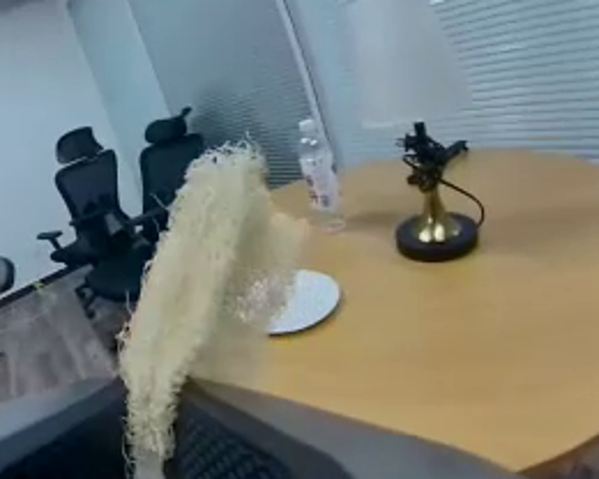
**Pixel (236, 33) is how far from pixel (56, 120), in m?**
Straight line: 2.15 metres.

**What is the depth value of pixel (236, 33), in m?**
1.38 metres, roughly.

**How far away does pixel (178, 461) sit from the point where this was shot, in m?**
0.10 metres, roughly.

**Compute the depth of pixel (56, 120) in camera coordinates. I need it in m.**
About 2.44 metres.

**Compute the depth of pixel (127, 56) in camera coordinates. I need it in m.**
Looks like 2.03 metres.

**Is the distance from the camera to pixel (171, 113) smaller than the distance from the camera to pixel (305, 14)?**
no

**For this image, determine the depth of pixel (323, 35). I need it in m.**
The depth is 1.15 metres.

